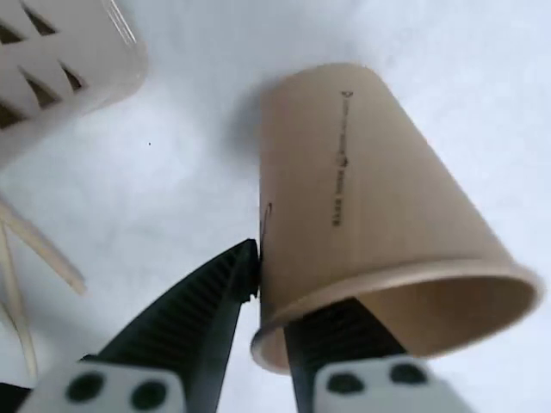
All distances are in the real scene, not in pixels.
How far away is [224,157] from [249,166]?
0.01 meters

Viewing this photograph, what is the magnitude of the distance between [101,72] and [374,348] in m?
0.12

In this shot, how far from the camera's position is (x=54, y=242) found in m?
0.21

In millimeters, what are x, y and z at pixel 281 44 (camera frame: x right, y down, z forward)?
(-1, -62, 149)

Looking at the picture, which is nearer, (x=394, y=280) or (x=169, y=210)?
(x=394, y=280)

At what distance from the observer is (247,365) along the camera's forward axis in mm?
244

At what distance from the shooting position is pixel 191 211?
190 mm

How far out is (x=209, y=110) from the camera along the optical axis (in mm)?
164

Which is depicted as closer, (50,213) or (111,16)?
(111,16)

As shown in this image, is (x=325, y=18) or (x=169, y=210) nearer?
(x=325, y=18)

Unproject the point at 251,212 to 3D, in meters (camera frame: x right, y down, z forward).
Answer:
(-0.015, 0.003, 0.188)

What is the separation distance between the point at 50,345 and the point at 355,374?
24.4 centimetres

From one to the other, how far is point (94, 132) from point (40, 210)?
5.7cm

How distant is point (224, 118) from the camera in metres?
0.17

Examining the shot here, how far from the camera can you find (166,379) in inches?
2.95

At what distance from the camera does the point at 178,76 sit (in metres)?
0.16

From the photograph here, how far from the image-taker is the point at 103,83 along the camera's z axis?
13.4 centimetres
